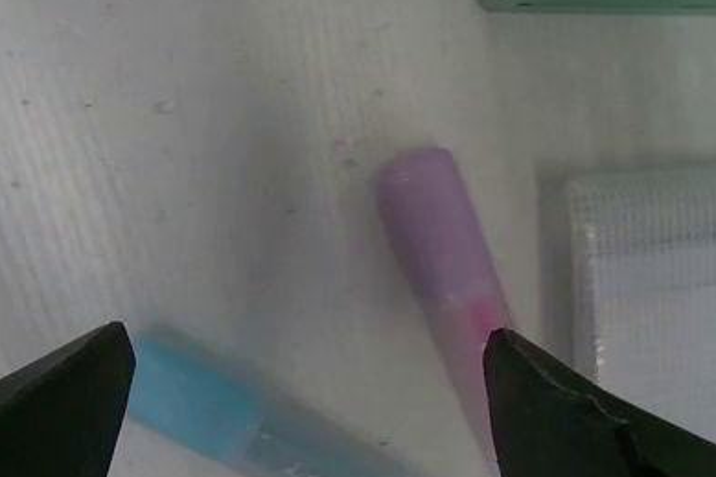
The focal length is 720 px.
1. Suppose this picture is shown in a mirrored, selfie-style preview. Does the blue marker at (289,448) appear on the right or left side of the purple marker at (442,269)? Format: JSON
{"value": "right"}
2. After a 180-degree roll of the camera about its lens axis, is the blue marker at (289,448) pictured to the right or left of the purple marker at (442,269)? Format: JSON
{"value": "right"}
